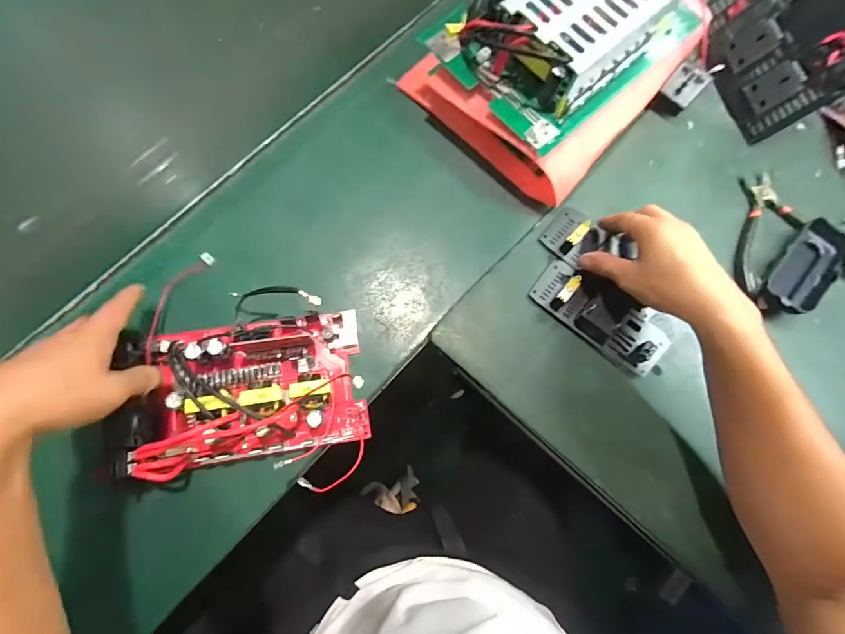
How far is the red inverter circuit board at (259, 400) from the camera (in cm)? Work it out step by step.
Edges: (112, 430), (367, 401)
Physical size ≈ 23.8 cm
Size in pixels = √((367 - 112)² + (430 - 401)²) = 257 px
Focal length ≈ 400 px
Distance = focal length · physical size / size in pixels = 400 · 23.8 / 257 = 37.0 cm
